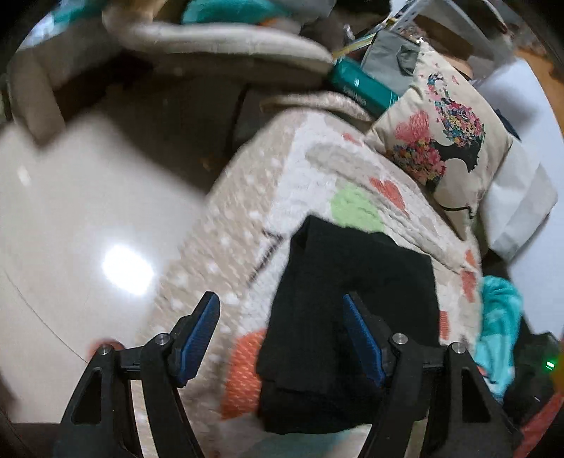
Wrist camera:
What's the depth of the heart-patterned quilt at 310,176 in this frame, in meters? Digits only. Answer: 0.267
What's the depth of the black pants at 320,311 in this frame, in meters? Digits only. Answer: 0.136
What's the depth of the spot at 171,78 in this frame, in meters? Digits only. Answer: 0.767
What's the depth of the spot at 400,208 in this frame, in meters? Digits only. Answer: 0.335
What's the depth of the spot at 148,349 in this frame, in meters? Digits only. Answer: 0.062
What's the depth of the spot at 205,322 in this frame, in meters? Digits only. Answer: 0.089
